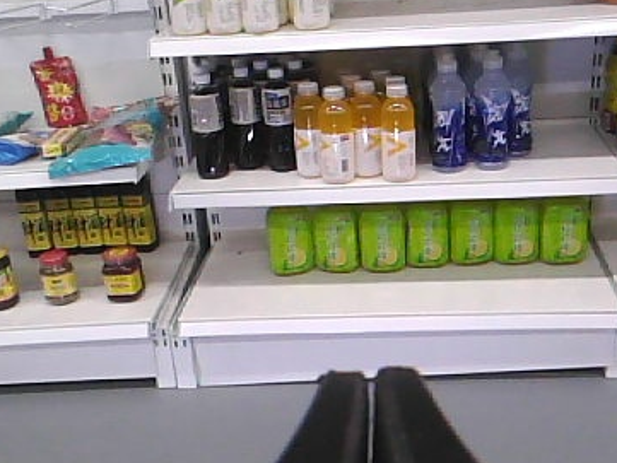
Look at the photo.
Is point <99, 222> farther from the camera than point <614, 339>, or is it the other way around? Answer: point <99, 222>
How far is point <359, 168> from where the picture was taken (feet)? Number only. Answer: 5.4
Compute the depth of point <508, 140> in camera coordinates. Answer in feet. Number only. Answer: 5.5
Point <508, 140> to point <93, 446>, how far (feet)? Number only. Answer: 3.3
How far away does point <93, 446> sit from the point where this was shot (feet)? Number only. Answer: 5.4
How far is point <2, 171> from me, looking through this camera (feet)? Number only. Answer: 5.6
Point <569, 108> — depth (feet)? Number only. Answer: 6.1
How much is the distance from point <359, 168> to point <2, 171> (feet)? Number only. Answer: 2.3
